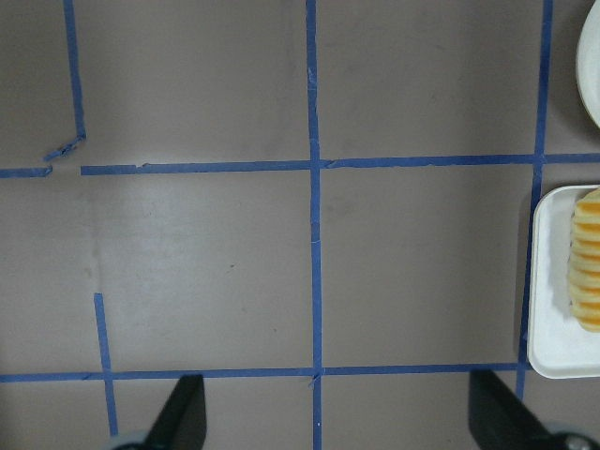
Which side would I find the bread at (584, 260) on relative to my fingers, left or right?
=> Right.
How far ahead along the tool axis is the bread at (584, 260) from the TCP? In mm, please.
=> Approx. 291 millimeters.
